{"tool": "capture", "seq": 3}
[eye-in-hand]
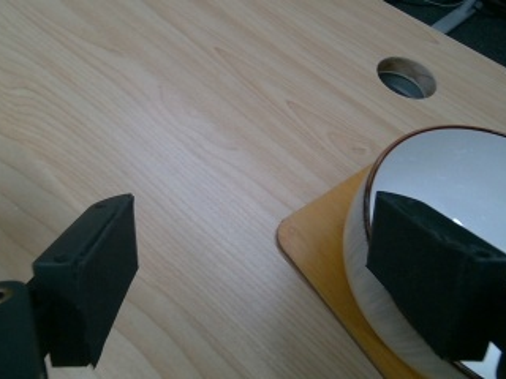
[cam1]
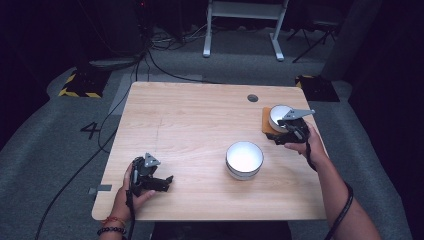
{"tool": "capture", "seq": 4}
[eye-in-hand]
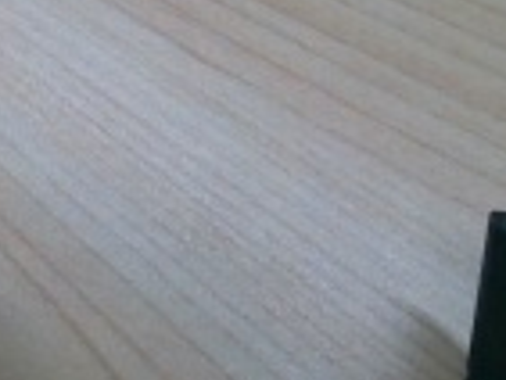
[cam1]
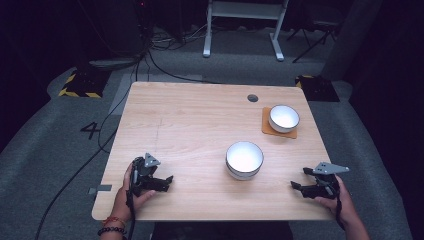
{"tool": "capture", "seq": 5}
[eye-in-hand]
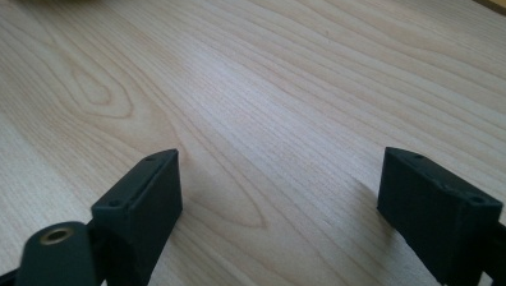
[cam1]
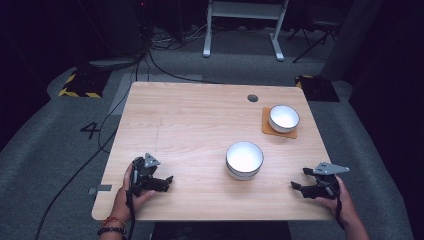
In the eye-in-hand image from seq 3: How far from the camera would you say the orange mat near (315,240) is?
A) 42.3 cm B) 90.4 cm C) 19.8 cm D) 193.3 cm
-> C
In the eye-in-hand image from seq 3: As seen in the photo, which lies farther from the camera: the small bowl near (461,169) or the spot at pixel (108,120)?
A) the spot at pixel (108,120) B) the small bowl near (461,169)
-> A
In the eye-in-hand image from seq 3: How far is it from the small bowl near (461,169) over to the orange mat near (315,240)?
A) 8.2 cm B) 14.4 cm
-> A
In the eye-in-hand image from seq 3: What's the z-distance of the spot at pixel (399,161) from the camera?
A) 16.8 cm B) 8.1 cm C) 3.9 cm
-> A
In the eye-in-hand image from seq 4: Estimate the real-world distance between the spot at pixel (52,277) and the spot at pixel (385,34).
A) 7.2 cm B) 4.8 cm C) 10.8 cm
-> A
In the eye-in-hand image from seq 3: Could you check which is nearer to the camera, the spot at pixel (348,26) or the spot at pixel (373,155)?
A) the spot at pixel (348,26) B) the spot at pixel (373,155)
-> B
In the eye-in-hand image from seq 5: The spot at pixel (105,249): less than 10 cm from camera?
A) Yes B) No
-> A
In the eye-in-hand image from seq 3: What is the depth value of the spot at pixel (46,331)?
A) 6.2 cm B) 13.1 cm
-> A
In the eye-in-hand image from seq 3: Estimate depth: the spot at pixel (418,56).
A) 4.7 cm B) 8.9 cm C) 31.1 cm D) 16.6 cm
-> C
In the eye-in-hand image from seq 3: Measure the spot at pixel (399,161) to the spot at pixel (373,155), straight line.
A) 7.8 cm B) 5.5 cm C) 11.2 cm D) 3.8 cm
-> A
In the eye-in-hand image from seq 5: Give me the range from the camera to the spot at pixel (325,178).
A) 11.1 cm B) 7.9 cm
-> A
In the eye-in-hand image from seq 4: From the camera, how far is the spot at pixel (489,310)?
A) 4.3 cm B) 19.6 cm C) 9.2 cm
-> C
